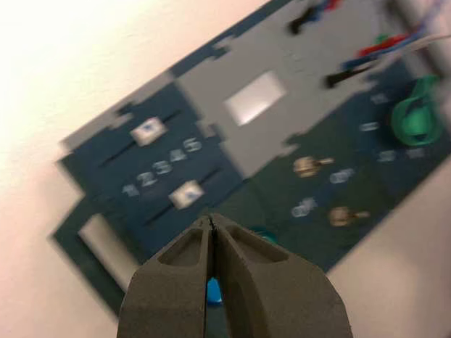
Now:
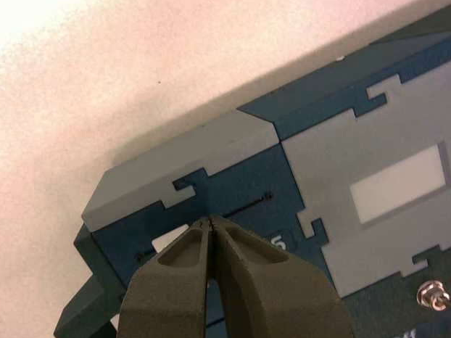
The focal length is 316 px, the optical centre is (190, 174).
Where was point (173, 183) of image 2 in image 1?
[115, 113]
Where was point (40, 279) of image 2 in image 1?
[34, 259]
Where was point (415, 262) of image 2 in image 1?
[288, 145]
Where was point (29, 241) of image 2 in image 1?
[23, 225]
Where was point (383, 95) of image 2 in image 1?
[225, 46]
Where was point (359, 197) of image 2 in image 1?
[234, 107]
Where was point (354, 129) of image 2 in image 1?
[216, 66]
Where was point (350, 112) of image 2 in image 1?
[210, 58]
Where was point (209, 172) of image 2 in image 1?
[137, 103]
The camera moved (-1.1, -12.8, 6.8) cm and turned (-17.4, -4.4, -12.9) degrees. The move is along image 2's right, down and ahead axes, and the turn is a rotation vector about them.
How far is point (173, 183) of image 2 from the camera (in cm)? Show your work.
Match in image 1: (115, 113)
Lens distortion: small
With the camera's turn undone = (115, 113) rotated by (17.4, 4.4, 12.9) degrees = (161, -9)
Shift in y = -9 - 183 = -192 px
Pixels from centre = -9 - 174 = -183 px
Depth = (focal length × move down - pixels from centre × move ahead) / shift = (316 × (-12.8) - (-183) × 6.8) / (-192) = (-4044.8 - (-1244.4)) / (-192) = -2800.4 / (-192) = 14.6 cm
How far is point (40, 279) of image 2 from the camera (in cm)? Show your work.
Match in image 1: (34, 259)
Lens distortion: small
With the camera's turn undone = (34, 259) rotated by (17.4, 4.4, 12.9) degrees = (62, 128)
Shift in y = 128 - 279 = -151 px
Pixels from centre = 128 - 174 = -46 px
Depth = (focal length × move down - pixels from centre × move ahead) / shift = (316 × (-12.8) - (-46) × 6.8) / (-151) = (-4044.8 - (-312.8)) / (-151) = -3732 / (-151) = 24.7 cm
